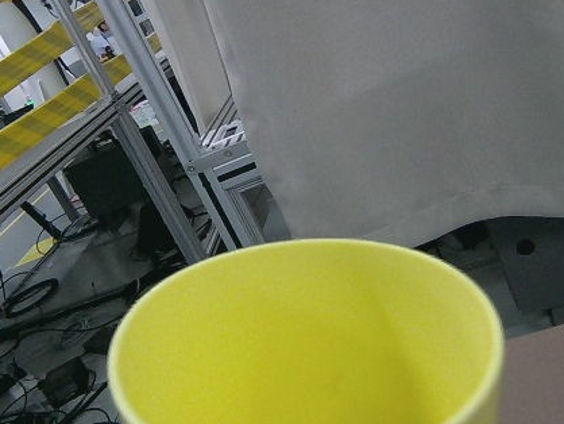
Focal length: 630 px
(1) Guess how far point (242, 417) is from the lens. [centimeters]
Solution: 15.8 cm
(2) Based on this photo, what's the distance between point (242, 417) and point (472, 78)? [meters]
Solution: 0.713 m
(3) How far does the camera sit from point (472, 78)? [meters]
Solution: 0.788 m
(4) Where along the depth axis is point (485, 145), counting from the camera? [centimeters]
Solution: 83.0 cm
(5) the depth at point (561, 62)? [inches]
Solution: 28.5 in
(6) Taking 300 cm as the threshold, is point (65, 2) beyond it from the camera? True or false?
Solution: false
